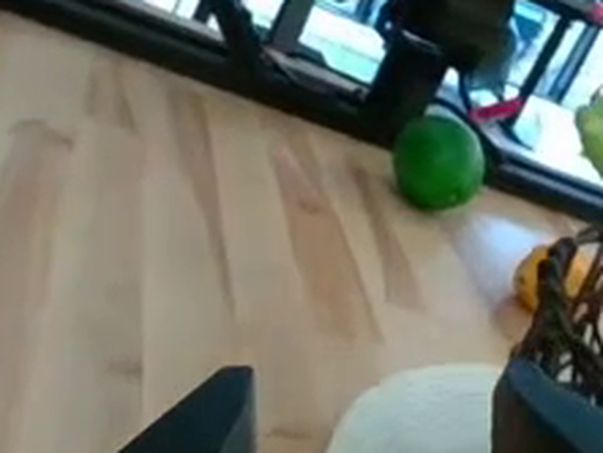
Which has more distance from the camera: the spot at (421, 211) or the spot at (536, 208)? spot at (536, 208)
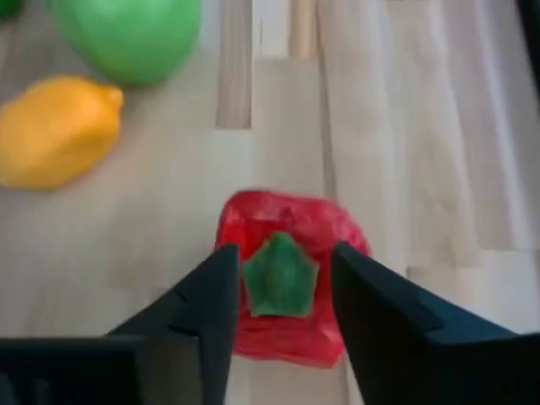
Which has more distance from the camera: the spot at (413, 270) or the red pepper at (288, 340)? spot at (413, 270)
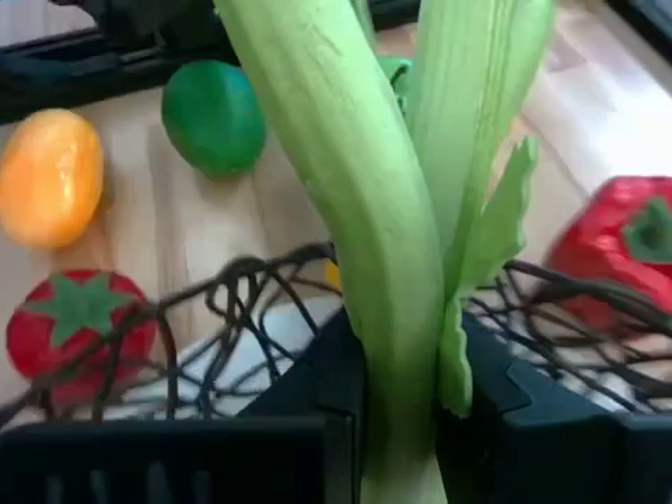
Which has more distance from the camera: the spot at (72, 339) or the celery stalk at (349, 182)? spot at (72, 339)
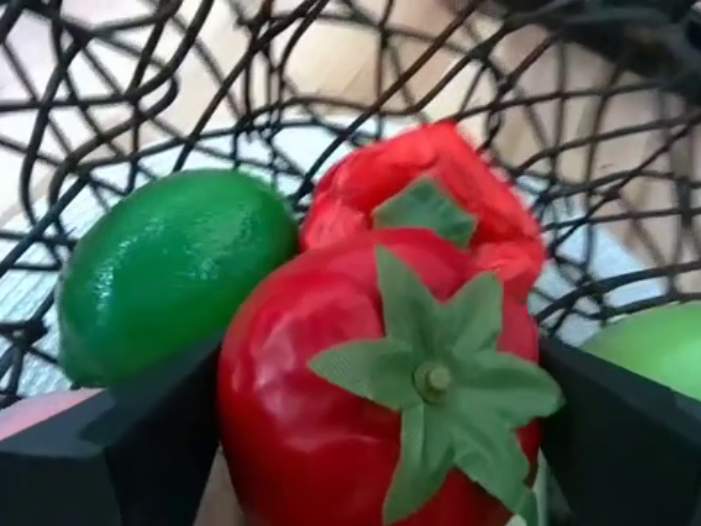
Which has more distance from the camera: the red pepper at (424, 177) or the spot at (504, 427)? red pepper at (424, 177)
